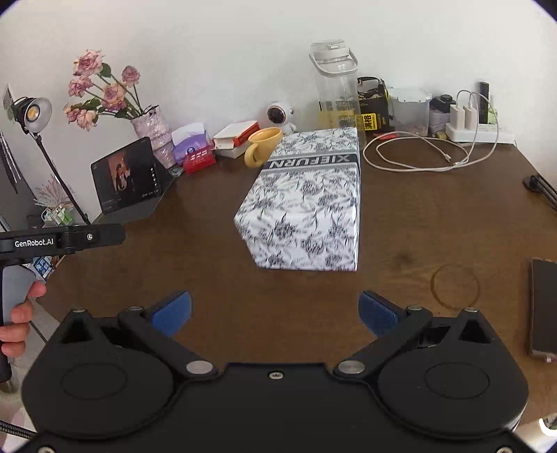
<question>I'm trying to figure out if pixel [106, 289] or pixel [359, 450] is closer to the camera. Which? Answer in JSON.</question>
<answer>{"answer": "pixel [359, 450]"}</answer>
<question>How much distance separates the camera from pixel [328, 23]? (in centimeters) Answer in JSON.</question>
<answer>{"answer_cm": 52.2}</answer>
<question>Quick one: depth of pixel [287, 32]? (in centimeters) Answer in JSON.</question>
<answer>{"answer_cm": 57.2}</answer>
